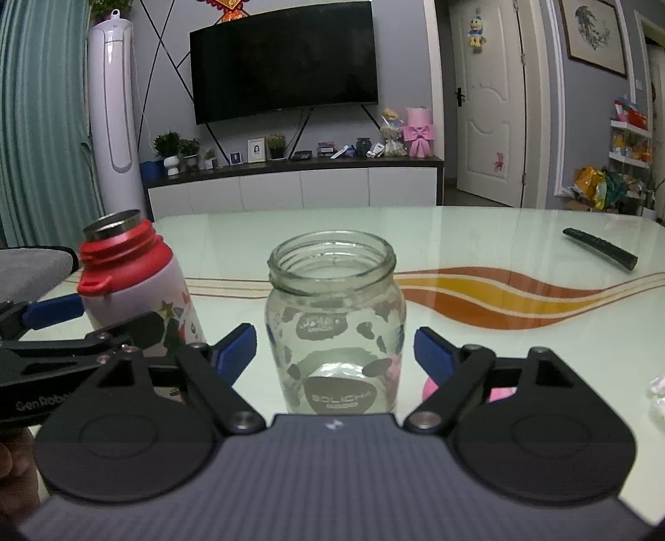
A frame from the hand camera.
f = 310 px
Input: Depth of the surface at (336,70) from the viewer? Don't use digits.
Output: one hundred fifty-five centimetres
Input: what depth is the surface at (317,177) at
Don't use digits.
Output: one hundred sixty-three centimetres
Input: Please identify which of the surface at (557,266) and the surface at (171,160) is nearest the camera.
Output: the surface at (557,266)
Input: Find the depth of the surface at (467,190). Don't use digits.
Output: two hundred fifty-four centimetres
Input: The surface at (590,155) or the surface at (96,301), farther from camera?
Output: the surface at (590,155)
